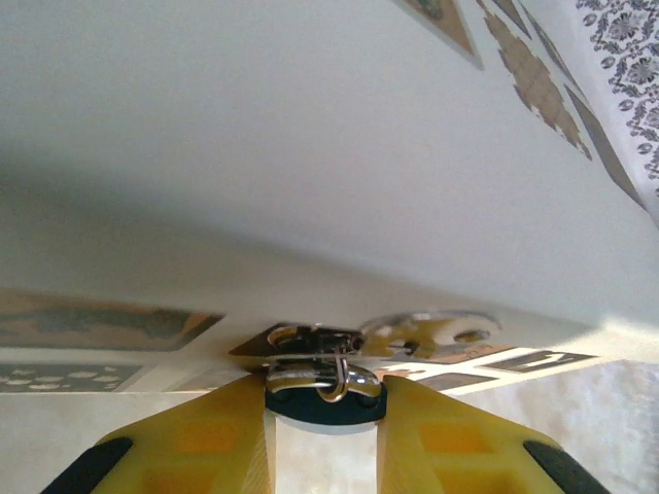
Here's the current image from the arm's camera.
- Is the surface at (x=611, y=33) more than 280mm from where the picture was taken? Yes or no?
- yes
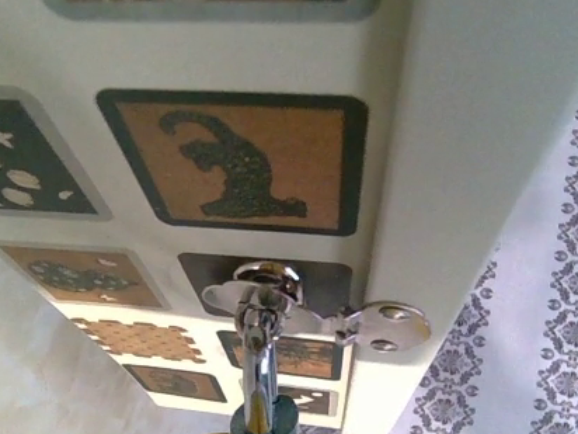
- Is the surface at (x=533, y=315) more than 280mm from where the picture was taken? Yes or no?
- yes
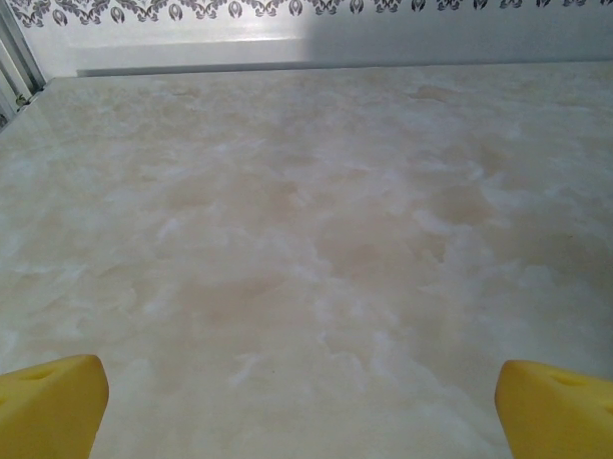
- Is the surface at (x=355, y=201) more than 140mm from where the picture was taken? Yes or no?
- yes
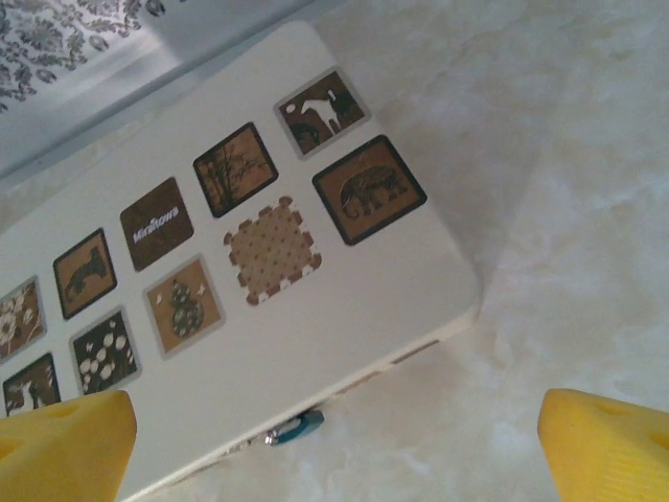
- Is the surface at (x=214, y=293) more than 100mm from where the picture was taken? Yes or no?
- yes
